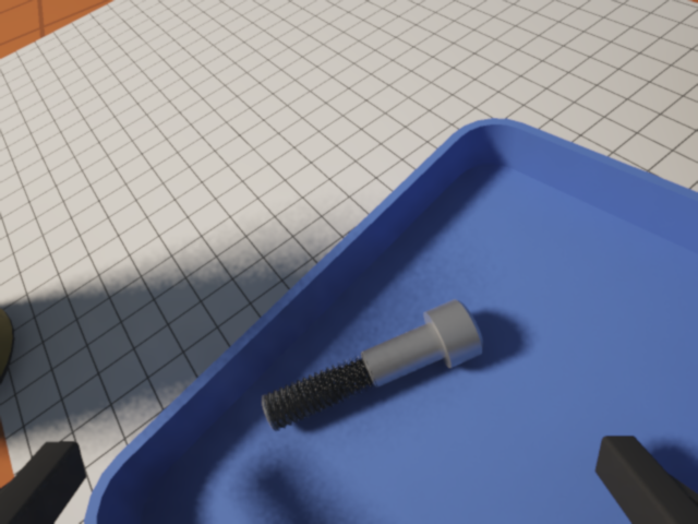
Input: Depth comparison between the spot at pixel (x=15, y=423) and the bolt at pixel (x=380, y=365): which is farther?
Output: The spot at pixel (x=15, y=423).
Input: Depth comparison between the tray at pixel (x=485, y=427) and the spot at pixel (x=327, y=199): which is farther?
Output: The spot at pixel (x=327, y=199).
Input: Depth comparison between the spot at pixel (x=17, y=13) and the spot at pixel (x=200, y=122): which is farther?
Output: The spot at pixel (x=17, y=13).
